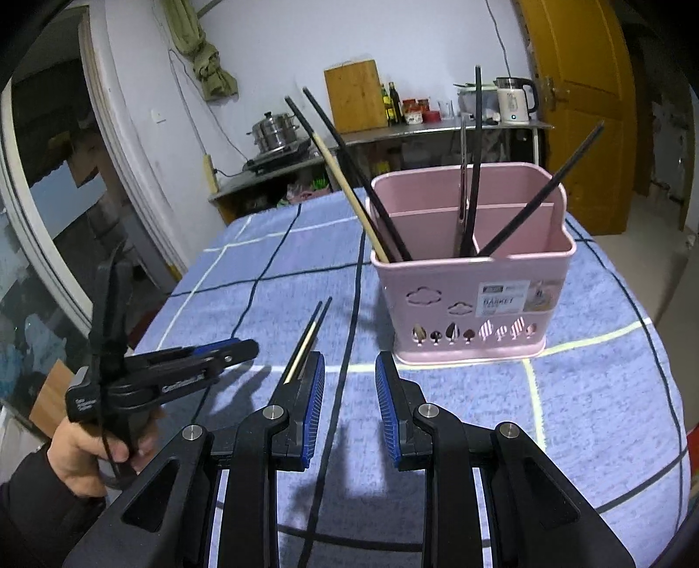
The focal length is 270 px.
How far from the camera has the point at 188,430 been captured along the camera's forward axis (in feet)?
0.210

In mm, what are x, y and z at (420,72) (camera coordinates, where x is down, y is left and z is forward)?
(-1258, -418, 1102)

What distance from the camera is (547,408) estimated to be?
0.155 meters

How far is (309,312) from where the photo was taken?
32.4cm

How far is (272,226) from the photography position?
0.563 m

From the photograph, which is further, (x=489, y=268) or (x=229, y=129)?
(x=229, y=129)

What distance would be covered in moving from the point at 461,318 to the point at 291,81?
68.14 inches

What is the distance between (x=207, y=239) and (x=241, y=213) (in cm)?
27.9

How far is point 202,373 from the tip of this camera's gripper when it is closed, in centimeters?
10.5

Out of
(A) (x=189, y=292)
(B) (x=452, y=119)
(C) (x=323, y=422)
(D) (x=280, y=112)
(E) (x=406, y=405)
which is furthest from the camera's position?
(D) (x=280, y=112)

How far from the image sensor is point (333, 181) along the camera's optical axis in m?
1.224

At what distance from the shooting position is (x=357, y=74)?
1142mm

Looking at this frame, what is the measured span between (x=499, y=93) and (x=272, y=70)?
1293mm

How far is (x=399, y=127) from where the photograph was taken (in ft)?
3.892

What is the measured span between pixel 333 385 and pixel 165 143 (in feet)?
4.714

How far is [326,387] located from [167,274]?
6.540 feet

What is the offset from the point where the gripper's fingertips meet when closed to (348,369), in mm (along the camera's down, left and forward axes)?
(35, 0, 118)

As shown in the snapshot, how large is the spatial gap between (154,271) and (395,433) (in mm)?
2298

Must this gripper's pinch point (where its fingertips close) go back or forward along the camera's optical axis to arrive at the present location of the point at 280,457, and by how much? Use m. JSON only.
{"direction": "back", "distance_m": 0.066}

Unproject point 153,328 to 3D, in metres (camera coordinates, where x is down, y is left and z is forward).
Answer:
(0.064, 0.361, 0.402)

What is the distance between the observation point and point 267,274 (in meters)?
0.416

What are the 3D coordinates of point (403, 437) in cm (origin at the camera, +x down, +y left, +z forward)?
(4.2, -1.6, 6.9)

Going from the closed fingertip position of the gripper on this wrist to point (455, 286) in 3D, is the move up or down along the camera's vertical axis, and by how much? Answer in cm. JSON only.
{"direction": "up", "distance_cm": 4.1}

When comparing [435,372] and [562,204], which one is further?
[435,372]

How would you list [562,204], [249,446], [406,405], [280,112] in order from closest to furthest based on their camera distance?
[249,446]
[406,405]
[562,204]
[280,112]

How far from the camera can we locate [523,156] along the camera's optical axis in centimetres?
115.5

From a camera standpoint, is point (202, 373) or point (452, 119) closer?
point (202, 373)
